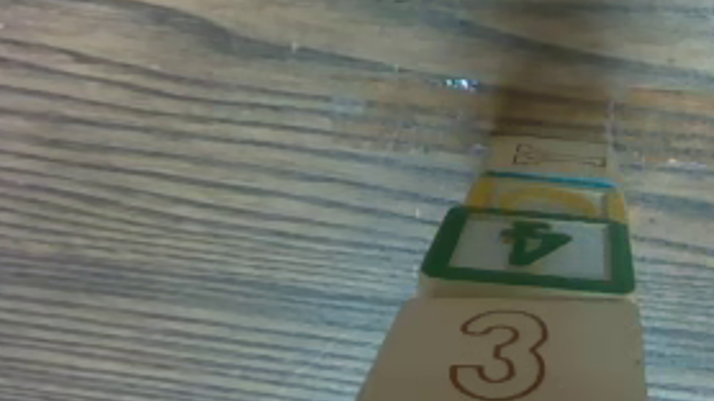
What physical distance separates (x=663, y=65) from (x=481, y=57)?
4.2cm

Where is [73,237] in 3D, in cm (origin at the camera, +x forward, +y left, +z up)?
(23.1, 7.0, -1.0)

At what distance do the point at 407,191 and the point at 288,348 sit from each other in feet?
0.180

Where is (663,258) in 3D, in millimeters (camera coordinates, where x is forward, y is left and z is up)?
(192, -74, -14)

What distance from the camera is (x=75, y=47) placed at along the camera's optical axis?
0.704 feet

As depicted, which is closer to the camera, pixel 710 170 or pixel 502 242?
pixel 502 242

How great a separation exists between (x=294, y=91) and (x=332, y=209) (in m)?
0.030

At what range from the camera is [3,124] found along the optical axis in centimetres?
22.6

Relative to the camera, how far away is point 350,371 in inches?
8.80

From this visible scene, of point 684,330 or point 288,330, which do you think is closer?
point 684,330

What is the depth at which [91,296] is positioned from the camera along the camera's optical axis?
236 mm

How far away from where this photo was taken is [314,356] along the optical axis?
0.738 ft

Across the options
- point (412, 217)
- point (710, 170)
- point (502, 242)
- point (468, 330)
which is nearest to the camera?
point (468, 330)

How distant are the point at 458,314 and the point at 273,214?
0.118m

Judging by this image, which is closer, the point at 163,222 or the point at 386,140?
the point at 386,140

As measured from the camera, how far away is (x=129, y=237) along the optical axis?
0.746ft

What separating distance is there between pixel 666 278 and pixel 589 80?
53mm

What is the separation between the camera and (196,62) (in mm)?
208

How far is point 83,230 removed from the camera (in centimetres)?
23.0

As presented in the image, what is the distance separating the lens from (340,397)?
22.7 cm

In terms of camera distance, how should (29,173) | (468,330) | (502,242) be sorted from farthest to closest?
1. (29,173)
2. (502,242)
3. (468,330)

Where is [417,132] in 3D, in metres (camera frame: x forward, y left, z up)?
(0.199, -0.015, 0.016)
